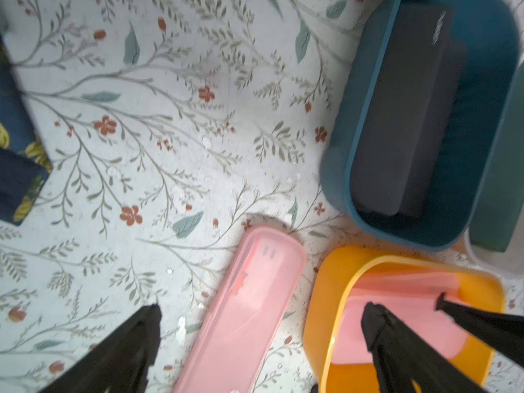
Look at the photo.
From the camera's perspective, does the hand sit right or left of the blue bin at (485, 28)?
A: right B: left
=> B
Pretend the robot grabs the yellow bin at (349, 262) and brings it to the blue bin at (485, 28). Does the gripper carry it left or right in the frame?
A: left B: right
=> B
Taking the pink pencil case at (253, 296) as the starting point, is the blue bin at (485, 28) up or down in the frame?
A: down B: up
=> B
